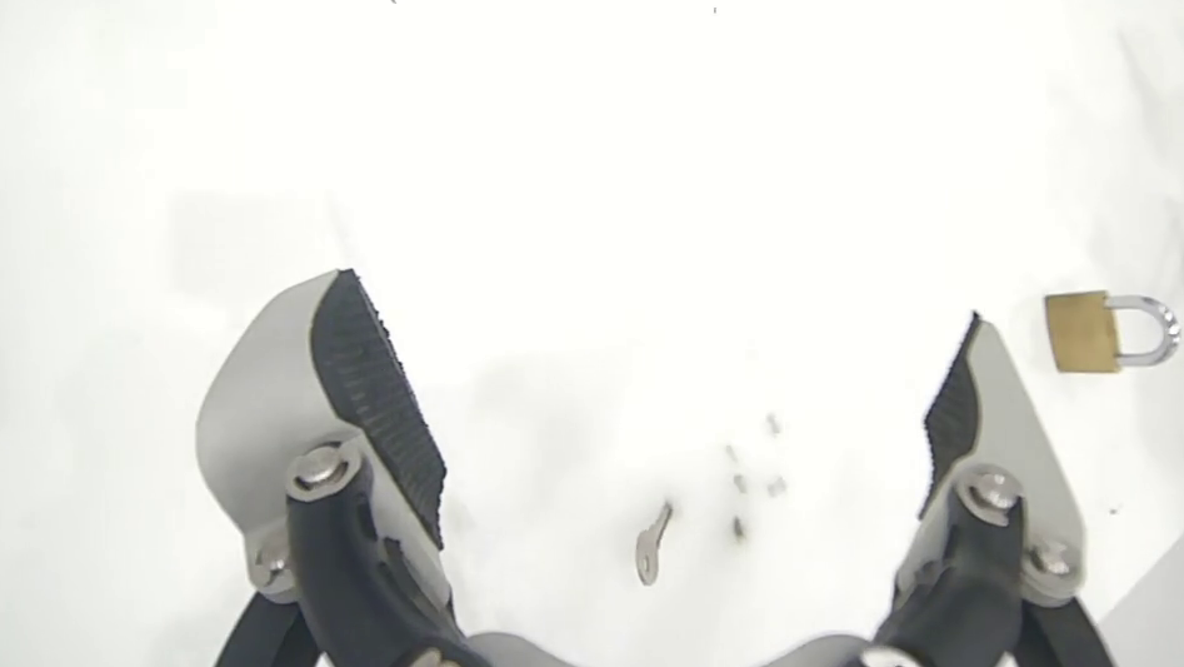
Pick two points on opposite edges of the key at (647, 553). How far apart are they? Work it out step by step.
Physical size ≈ 2.7 cm
Opposite edges: (641, 580), (658, 511)
Size in the image = √((658 - 641)² + (580 - 511)²) = 71 px
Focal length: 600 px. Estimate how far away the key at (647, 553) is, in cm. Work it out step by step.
Depth = focal length · physical size / size in the image = 600 · 2.7 / 71 = 22.8 cm
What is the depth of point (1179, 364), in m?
0.383
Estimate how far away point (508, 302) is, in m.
0.220
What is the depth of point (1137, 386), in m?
0.365
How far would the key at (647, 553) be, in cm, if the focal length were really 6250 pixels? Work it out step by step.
Depth = focal length · physical size / size in the image = 6250 · 2.7 / 71 = 237.7 cm
